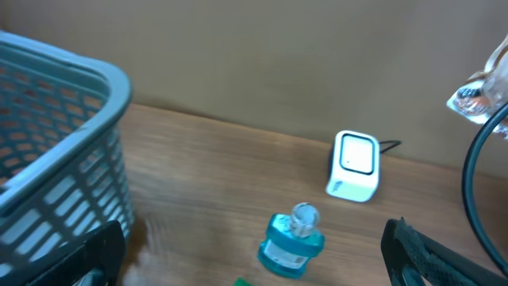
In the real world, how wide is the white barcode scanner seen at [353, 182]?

Roughly 3.8 inches.

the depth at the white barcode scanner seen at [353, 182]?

Around 19.6 inches.

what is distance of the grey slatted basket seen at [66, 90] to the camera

The camera is 12.3 inches from the grey slatted basket seen at [66, 90].

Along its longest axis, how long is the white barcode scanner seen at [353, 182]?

My estimate is 5.5 inches.

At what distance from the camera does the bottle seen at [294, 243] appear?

Its depth is about 12.7 inches.

